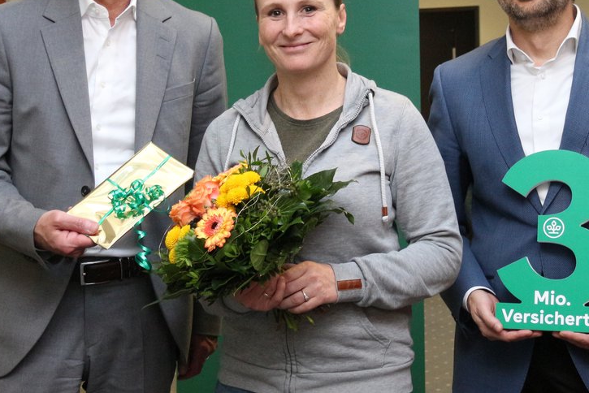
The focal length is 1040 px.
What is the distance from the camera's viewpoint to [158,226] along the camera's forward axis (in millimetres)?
2172

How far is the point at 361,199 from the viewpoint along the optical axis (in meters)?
1.90

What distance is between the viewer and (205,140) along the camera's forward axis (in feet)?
6.73

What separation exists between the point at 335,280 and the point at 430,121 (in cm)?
67

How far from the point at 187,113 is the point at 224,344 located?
50 cm

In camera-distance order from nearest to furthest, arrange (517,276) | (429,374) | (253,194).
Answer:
(253,194) → (517,276) → (429,374)

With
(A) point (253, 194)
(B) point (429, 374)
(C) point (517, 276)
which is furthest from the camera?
(B) point (429, 374)

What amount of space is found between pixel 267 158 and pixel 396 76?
1.66m

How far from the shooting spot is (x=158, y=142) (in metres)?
2.14

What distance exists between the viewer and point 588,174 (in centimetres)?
203

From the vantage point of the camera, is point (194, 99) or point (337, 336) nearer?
point (337, 336)

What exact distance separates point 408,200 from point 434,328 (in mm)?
4748

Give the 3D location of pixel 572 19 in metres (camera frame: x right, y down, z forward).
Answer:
(0.59, -0.38, 2.18)

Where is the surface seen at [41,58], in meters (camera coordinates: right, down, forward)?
(-0.50, -0.27, 2.07)

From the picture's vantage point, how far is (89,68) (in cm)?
213

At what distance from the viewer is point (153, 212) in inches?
85.2

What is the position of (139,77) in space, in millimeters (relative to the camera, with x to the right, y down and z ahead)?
(-316, -243, 2114)

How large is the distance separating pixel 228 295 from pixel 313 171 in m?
0.28

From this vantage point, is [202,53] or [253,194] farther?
[202,53]

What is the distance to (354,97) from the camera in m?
1.96

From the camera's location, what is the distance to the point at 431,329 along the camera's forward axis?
6.53 metres

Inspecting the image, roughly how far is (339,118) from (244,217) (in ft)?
1.07

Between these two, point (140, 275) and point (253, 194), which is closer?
point (253, 194)
